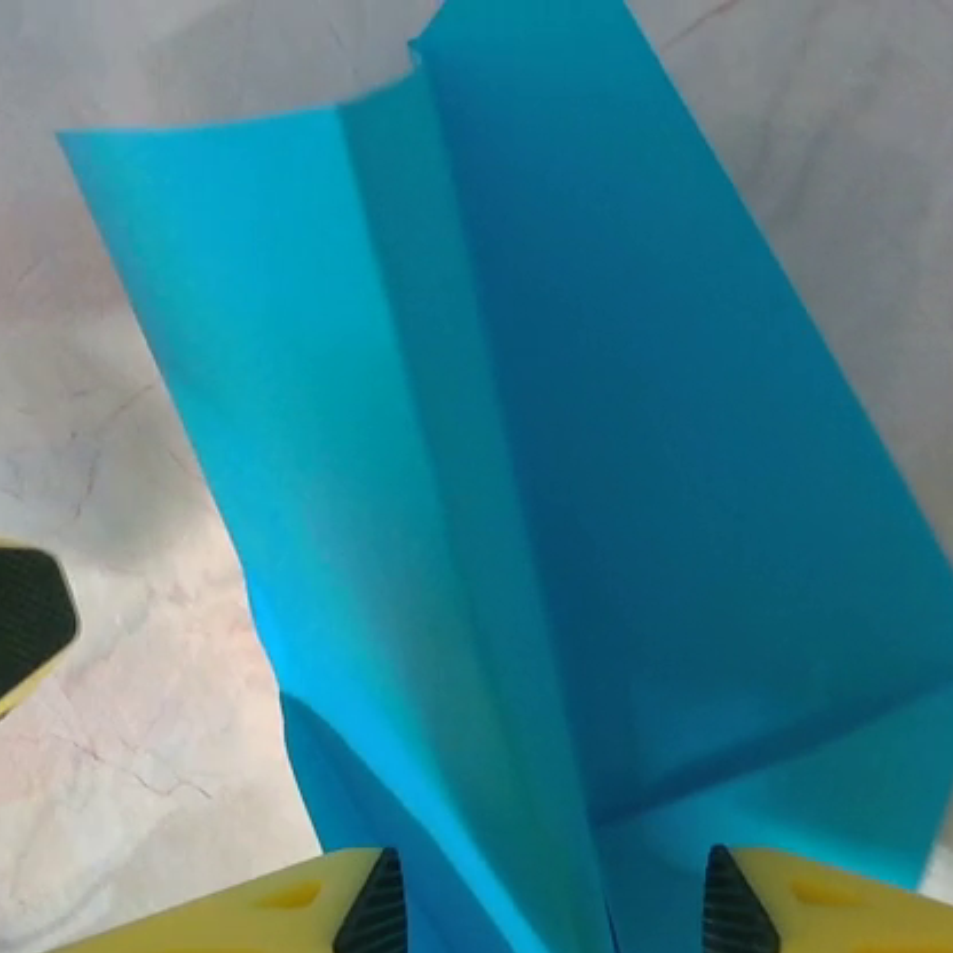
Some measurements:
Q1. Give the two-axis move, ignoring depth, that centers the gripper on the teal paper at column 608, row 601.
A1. Right: 0.7 cm / up: 1.9 cm.

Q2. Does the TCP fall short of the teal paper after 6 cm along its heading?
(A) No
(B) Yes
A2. A

